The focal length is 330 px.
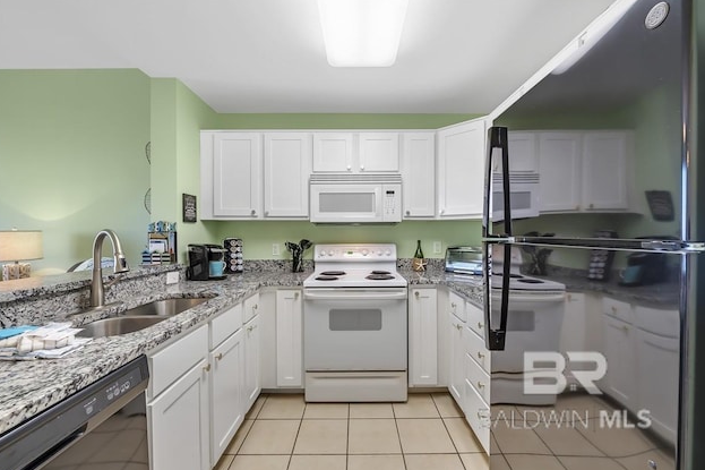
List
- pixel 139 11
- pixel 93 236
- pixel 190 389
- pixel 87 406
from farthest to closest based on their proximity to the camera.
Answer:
pixel 93 236 → pixel 139 11 → pixel 190 389 → pixel 87 406

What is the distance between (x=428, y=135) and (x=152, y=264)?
7.81ft

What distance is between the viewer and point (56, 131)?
3008mm

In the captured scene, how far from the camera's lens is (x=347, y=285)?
2.47m

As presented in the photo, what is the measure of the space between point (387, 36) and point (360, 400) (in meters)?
2.38

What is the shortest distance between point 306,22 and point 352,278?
178 cm

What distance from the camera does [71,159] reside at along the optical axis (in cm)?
302

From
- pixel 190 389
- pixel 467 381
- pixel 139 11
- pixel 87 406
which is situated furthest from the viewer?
pixel 467 381

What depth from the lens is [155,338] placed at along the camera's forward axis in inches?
45.7

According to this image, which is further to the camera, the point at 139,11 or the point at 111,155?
the point at 111,155

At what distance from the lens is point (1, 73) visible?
2926mm

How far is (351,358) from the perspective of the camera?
8.09 ft

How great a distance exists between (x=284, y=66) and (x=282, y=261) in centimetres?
168

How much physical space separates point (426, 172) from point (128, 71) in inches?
97.1

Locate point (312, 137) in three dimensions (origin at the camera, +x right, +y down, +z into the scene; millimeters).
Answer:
(-342, -844, 2867)

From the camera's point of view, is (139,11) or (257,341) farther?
(257,341)

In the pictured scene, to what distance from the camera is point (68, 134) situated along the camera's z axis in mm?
3008

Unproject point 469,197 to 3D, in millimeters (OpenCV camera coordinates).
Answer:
(954, -305, 2690)

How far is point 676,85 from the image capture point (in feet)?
1.73

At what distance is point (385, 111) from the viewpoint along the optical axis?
310 centimetres

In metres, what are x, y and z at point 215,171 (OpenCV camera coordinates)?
(-1.19, -0.55, 2.87)

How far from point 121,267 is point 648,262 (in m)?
1.71

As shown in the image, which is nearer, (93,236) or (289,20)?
(289,20)
